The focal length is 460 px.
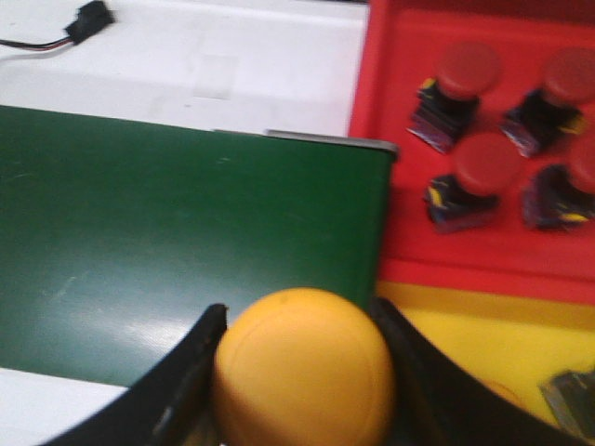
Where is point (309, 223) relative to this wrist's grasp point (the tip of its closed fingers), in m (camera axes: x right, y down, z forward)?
(0.005, -0.026, 0.135)

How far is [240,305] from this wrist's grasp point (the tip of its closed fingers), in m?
0.128

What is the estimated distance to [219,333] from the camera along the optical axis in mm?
97

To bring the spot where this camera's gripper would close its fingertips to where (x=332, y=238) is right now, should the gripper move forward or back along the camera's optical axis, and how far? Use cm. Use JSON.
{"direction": "forward", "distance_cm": 13.1}

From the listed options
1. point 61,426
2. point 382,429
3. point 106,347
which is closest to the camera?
point 382,429

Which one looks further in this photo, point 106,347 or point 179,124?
point 179,124

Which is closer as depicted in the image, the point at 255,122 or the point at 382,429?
the point at 382,429

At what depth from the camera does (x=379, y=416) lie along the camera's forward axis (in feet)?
0.274

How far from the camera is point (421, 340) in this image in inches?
3.58

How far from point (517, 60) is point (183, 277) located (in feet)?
0.992

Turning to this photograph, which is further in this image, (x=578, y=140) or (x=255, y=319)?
(x=578, y=140)

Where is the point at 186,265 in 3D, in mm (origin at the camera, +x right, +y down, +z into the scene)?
(-58, 29, 248)

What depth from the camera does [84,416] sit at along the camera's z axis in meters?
0.292

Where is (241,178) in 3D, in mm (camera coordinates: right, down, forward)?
(-30, -19, 262)

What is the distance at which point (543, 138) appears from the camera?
30.6cm

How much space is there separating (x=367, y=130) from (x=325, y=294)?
0.233 meters

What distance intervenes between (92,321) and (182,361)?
0.180 metres

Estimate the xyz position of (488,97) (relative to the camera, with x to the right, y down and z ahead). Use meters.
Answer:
(0.148, -0.088, 0.351)

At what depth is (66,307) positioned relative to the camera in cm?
24.4

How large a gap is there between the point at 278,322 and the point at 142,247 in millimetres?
180

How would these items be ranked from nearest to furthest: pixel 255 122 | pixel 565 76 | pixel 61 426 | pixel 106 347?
pixel 106 347 < pixel 565 76 < pixel 61 426 < pixel 255 122

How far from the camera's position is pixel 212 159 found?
26.7 centimetres

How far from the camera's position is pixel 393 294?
0.287 metres

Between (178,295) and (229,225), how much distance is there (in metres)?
0.046

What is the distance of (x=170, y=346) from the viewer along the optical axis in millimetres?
235

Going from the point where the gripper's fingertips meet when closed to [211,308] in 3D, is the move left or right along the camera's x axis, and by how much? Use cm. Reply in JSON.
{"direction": "left", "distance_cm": 2.3}

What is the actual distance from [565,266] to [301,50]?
0.251 m
